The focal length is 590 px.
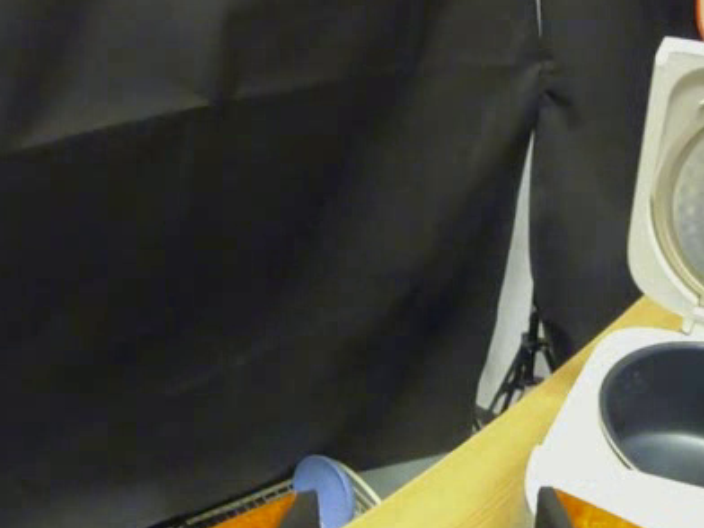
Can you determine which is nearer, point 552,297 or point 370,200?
point 370,200

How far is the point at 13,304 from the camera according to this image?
19.70 inches

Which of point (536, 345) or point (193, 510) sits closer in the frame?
point (193, 510)

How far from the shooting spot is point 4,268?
47.7 centimetres

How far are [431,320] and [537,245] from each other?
282 millimetres

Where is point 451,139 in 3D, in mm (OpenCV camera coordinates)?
(156, -228, 891)

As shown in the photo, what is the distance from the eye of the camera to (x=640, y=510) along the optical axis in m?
0.218

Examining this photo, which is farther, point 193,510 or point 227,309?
point 193,510

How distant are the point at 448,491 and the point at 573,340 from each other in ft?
2.500

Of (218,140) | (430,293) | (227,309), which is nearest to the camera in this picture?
(218,140)

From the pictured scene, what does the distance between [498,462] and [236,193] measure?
0.423 meters

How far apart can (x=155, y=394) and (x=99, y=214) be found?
28.3cm

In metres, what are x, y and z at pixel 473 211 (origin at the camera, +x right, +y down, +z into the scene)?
(0.213, -0.107, 0.995)

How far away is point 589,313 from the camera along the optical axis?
3.448ft

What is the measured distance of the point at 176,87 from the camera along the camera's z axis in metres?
0.524

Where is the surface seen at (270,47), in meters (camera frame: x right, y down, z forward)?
(-0.094, -0.267, 0.585)

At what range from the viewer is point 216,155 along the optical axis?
593 mm

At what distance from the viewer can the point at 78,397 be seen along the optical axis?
0.598m

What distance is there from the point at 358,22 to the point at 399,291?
19.17 inches

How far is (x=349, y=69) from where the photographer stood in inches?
26.87

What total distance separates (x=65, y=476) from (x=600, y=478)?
65.5 cm

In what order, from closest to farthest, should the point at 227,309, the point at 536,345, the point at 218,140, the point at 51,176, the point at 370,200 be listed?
the point at 51,176 → the point at 218,140 → the point at 227,309 → the point at 370,200 → the point at 536,345

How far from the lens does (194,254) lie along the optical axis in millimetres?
633
